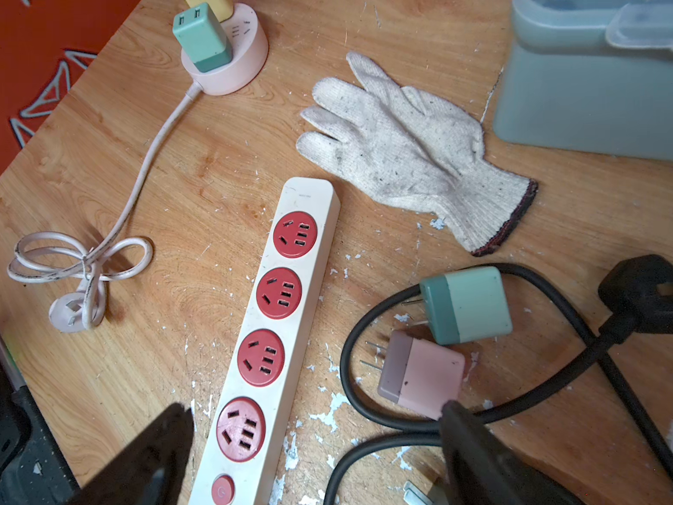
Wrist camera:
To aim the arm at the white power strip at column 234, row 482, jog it 0.053 meters to the left and 0.122 meters down.
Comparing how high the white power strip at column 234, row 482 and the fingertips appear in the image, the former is lower.
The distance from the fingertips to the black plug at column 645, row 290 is 0.202 meters.
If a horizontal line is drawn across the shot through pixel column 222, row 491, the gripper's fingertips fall above it.
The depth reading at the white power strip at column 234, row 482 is 0.190 meters.
